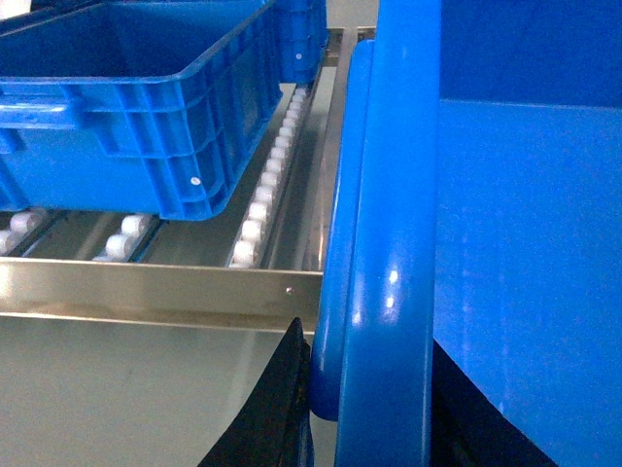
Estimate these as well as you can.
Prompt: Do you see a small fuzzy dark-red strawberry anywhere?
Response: nope

